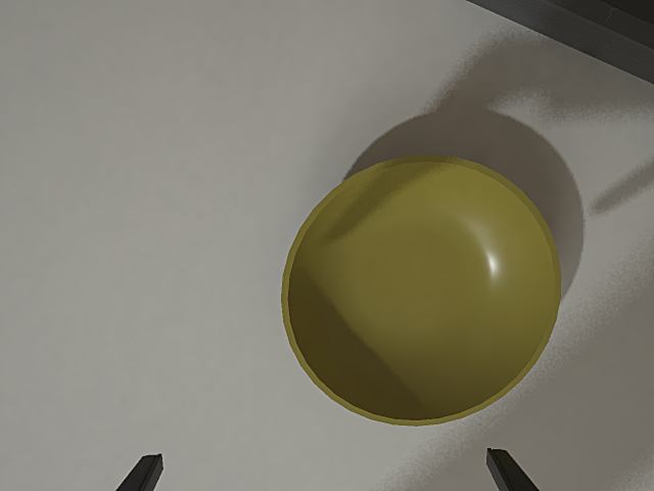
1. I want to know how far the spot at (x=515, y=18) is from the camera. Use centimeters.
22.4
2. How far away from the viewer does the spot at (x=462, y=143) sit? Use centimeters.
23.7
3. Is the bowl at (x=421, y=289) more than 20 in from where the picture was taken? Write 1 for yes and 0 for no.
0
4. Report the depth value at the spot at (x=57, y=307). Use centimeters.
24.5
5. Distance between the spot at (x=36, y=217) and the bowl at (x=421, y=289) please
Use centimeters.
18.8
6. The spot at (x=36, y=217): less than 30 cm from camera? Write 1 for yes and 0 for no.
1
